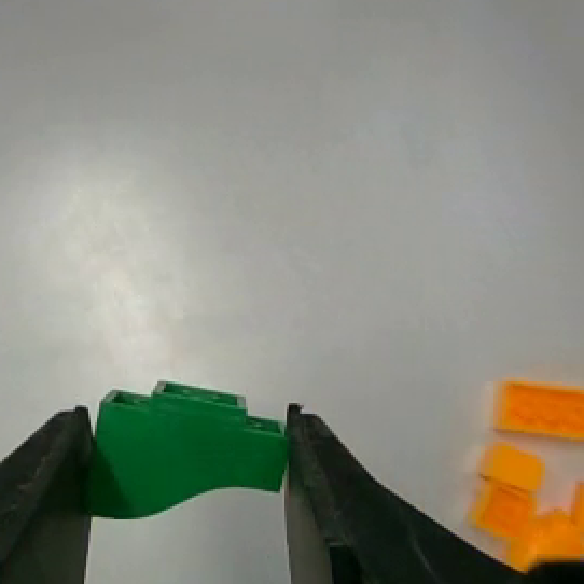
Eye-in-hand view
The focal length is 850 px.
If the image were mirrored left-to-right, which side would the green lego at (x=182, y=442) be on relative to the orange lego at (x=550, y=410), right or left?
=> right
If the image were rotated by four quarter turns, would the orange lego at (x=550, y=410) sit on the right or left?
=> right
Someone says the green lego at (x=182, y=442) is nearer to the camera than the orange lego at (x=550, y=410). Are they right?
=> yes
